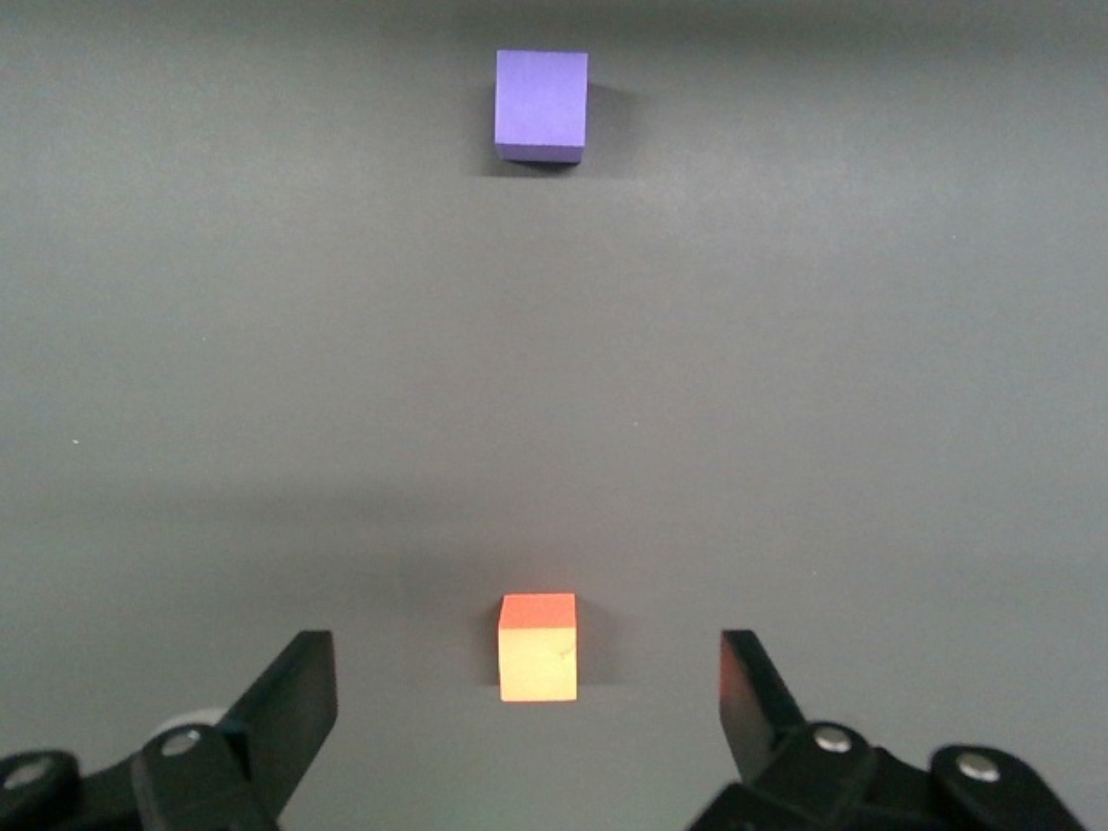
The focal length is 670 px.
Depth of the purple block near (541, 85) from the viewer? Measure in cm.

44.3 centimetres.

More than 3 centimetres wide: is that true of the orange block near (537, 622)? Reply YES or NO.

YES.

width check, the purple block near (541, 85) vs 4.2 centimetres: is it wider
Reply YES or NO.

YES.

